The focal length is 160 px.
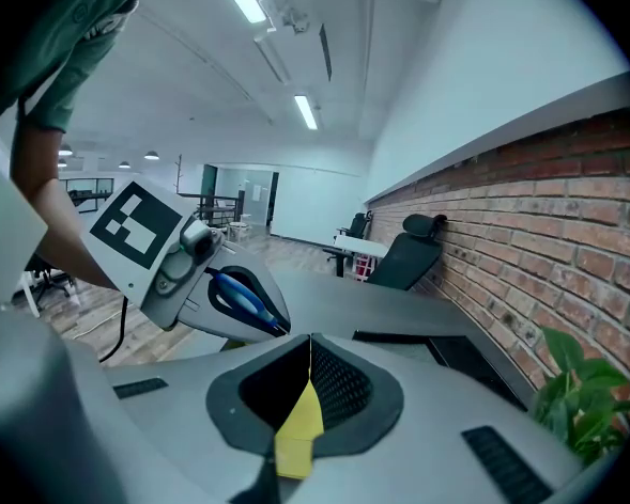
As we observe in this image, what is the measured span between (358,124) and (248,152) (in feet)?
9.453

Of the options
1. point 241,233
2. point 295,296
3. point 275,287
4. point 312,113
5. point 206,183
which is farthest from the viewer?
point 206,183

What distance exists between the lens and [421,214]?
3.379ft

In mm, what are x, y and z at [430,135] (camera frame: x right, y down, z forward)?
(701, -707, 736)

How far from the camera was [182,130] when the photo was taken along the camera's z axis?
10.085 ft

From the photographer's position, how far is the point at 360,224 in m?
3.238

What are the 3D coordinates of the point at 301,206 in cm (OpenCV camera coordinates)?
(-35.9, -118.4, 410.9)

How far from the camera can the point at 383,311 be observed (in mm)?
448

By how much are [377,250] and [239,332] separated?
57.73 inches

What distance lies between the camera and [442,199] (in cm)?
79.2

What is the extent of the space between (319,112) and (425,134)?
2710mm

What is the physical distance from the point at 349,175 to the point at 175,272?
13.859 ft

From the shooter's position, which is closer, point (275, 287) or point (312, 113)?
point (275, 287)

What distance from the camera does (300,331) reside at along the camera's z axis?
1.066ft

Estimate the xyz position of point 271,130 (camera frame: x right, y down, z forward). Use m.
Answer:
(-1.147, -3.242, 3.643)

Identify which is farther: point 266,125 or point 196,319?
point 266,125

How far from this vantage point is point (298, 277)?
592 mm

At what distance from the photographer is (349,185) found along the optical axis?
3.798 metres

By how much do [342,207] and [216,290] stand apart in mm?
4045

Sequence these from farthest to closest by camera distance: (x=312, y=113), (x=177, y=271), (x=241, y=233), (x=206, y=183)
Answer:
(x=206, y=183)
(x=241, y=233)
(x=312, y=113)
(x=177, y=271)

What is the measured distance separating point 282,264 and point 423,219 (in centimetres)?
220.5

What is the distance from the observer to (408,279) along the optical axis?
758 millimetres

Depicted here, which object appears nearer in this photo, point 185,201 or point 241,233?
point 185,201
